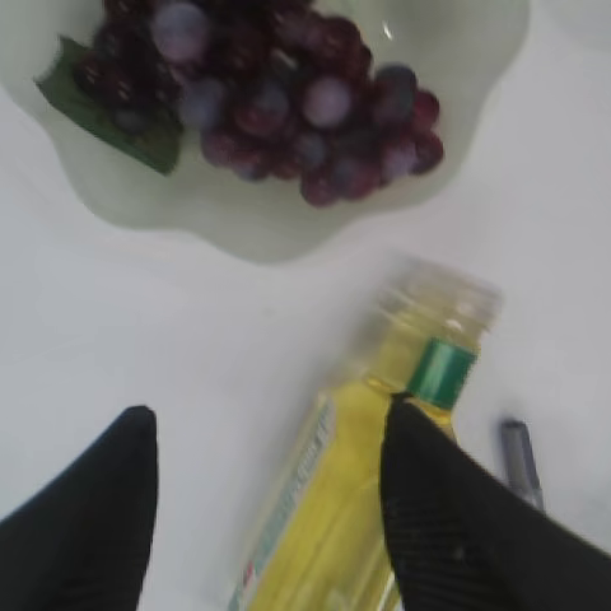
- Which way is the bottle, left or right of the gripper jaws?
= right
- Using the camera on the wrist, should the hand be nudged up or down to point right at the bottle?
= down
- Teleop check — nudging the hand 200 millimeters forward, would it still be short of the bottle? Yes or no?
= no
